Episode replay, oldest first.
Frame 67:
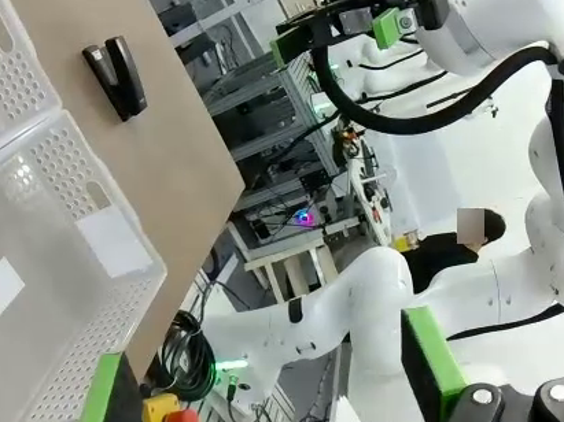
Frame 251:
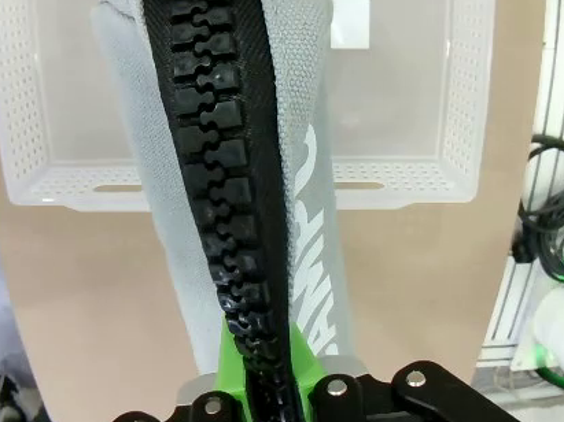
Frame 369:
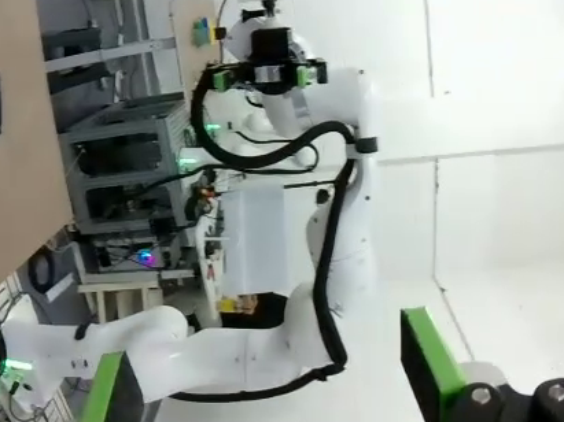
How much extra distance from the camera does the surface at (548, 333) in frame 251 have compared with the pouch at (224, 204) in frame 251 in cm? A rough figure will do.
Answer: 51 cm
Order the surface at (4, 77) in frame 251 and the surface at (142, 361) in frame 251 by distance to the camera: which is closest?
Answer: the surface at (4, 77) in frame 251
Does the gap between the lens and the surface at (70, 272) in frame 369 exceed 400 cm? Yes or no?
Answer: no
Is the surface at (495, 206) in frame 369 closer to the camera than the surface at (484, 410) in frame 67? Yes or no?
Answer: no
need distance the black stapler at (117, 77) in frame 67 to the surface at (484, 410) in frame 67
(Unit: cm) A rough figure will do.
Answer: 70 cm
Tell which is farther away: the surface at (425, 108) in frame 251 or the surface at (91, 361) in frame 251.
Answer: the surface at (91, 361) in frame 251
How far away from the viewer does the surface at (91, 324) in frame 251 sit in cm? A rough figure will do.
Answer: 53 cm
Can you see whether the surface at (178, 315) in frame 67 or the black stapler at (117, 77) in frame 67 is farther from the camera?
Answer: the surface at (178, 315) in frame 67
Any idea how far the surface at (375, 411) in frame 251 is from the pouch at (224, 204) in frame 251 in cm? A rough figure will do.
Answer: 6 cm
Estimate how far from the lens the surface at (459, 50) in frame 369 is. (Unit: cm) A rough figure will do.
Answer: 343 cm
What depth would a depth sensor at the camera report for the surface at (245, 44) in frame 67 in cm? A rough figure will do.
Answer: 363 cm
